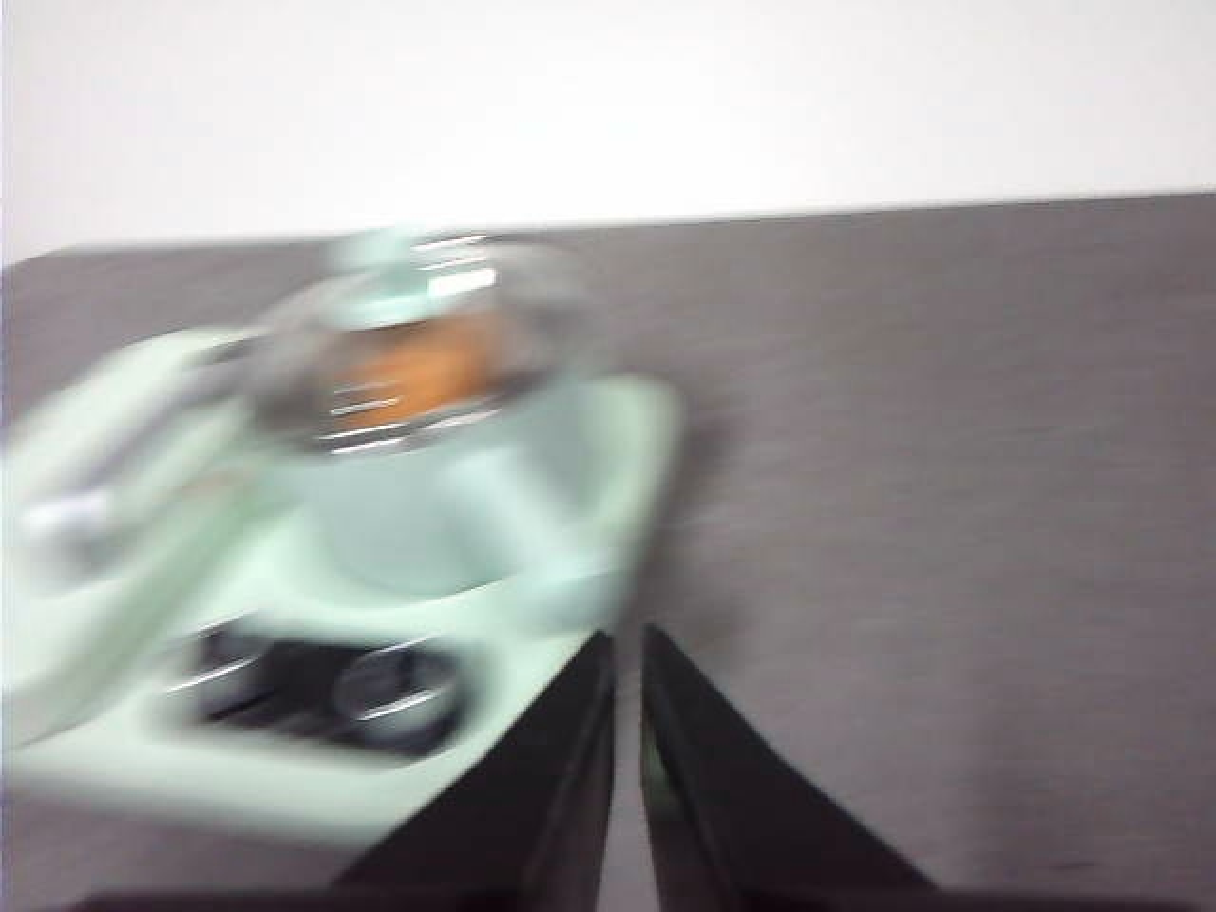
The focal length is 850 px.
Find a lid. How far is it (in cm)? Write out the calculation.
Pixel: (428, 331)
Opposite edges: (263, 342), (580, 342)
Size in the image = 580 − 263 = 317 px
Actual size ≈ 14.3 cm
Distance = focal length × actual size ÷ size in the image = 850 × 14.3 ÷ 317 = 38.3 cm
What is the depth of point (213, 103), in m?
0.806
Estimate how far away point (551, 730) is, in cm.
9.1
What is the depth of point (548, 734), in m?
0.090
